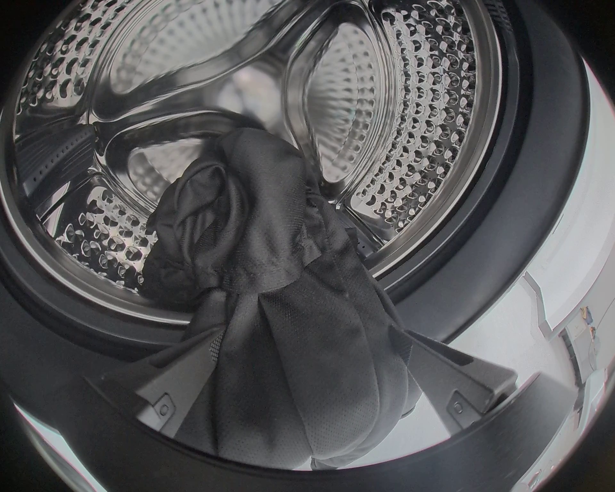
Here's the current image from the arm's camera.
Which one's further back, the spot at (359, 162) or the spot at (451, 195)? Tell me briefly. Probably the spot at (359, 162).
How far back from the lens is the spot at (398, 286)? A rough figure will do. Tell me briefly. Maybe 0.12 m.
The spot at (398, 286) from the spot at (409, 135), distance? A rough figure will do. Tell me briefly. Estimated: 0.27 m.
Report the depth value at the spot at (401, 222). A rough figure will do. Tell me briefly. Somewhere near 0.25 m.
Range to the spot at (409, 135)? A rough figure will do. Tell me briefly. About 0.23 m.
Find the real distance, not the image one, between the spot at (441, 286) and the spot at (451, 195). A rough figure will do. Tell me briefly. Just about 0.08 m.
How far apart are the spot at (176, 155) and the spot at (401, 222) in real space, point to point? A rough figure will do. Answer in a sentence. It's about 0.36 m.
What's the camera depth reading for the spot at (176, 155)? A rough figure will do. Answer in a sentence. I'd estimate 0.18 m.
